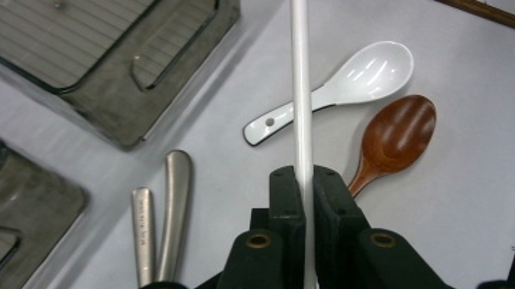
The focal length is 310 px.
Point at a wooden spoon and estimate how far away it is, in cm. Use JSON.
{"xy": [396, 138], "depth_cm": 20.6}
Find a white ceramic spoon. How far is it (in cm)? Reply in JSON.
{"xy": [373, 74], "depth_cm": 22.7}
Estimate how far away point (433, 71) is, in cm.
24.8
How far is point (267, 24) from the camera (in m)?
0.255
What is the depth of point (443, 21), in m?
0.265
